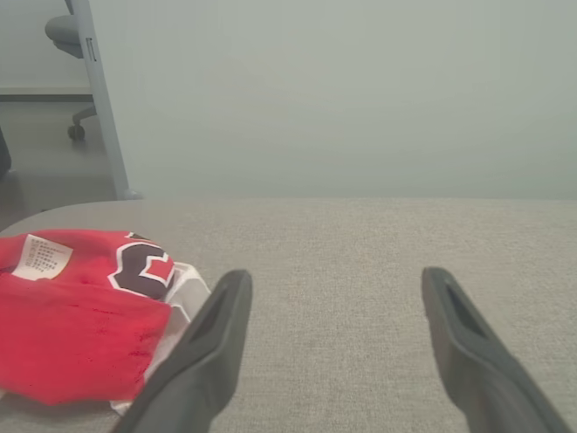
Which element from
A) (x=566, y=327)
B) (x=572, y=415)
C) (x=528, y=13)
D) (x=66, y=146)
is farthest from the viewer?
(x=66, y=146)

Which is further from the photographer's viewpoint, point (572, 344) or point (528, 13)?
point (528, 13)

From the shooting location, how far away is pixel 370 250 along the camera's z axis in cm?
36.3

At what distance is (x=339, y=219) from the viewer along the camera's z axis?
0.42 m

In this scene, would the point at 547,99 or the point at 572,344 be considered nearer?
the point at 572,344

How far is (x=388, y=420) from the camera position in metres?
0.22

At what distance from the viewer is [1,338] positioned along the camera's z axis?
0.24 m

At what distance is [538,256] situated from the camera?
339 millimetres

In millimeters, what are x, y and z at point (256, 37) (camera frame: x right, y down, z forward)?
(-49, -274, 677)

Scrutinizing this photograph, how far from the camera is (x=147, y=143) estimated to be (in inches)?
30.82

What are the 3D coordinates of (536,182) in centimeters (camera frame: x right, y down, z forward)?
(45.8, -6.2, 75.8)

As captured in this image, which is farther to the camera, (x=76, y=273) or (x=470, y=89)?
(x=470, y=89)

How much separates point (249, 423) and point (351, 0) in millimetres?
605

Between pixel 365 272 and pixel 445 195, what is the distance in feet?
1.67

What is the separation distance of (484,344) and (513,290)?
263 mm

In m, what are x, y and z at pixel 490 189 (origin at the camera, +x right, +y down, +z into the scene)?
(0.373, -0.049, 0.772)

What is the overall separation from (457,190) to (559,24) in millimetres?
313

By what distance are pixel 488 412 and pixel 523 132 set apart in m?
0.77

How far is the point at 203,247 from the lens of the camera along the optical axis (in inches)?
15.21

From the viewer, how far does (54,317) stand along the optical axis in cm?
24.3

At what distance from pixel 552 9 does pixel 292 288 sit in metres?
0.62

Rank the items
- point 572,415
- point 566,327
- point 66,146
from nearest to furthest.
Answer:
1. point 572,415
2. point 566,327
3. point 66,146

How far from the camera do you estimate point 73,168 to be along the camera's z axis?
5.746 ft
